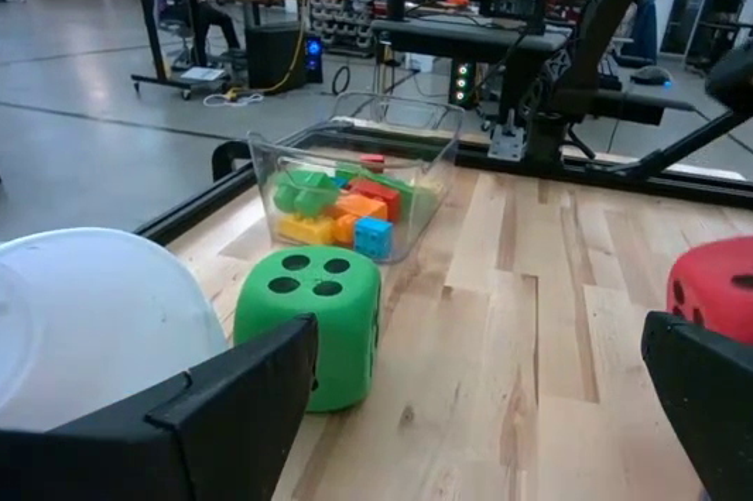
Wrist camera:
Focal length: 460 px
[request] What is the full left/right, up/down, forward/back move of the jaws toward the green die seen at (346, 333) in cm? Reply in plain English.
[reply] Go 6.5 cm left, 7.6 cm down and 13.0 cm forward.
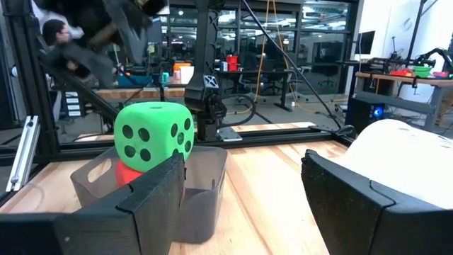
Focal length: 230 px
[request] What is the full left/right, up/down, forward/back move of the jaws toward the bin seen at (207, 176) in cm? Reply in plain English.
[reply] Go 4.1 cm left, 16.3 cm down and 23.8 cm forward.
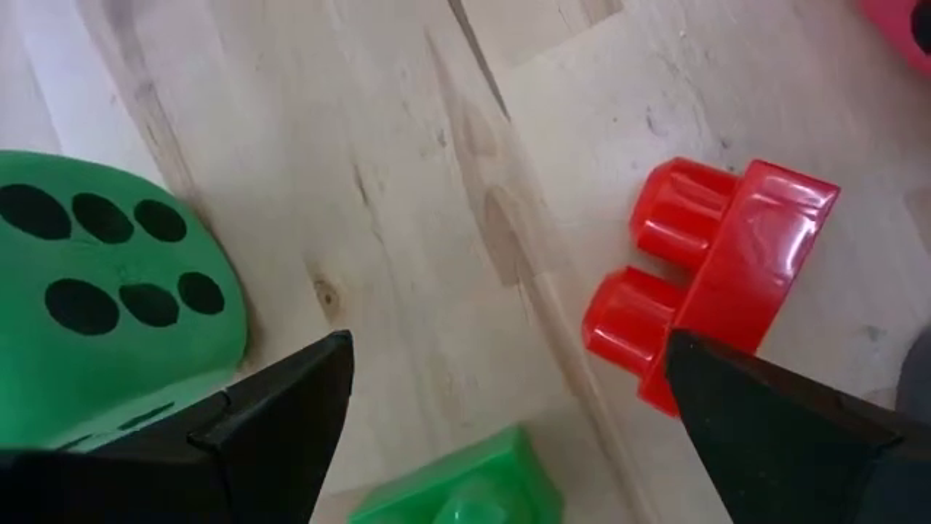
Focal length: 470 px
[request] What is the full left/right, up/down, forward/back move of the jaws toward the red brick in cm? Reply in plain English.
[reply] Go 4.6 cm right, 1.8 cm up and 0.4 cm forward.
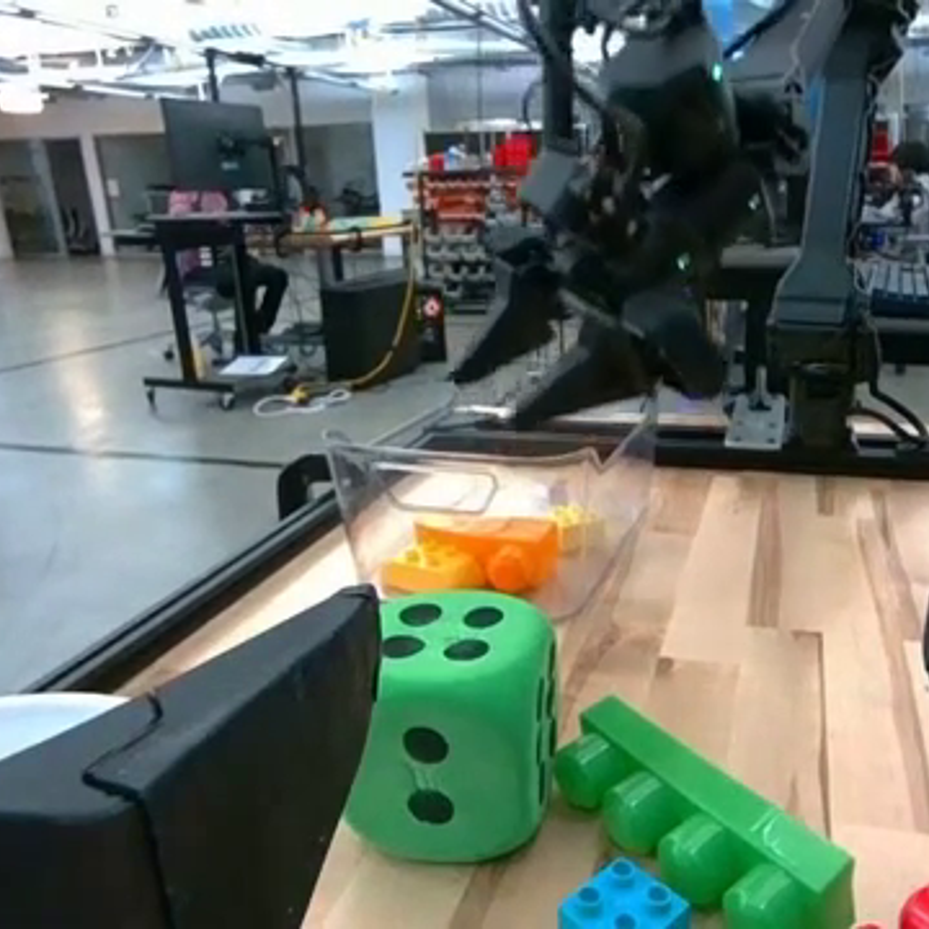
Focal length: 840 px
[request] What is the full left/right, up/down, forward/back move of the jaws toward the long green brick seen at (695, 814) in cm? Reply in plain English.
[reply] Go 2.9 cm right, 16.6 cm down and 14.8 cm forward.
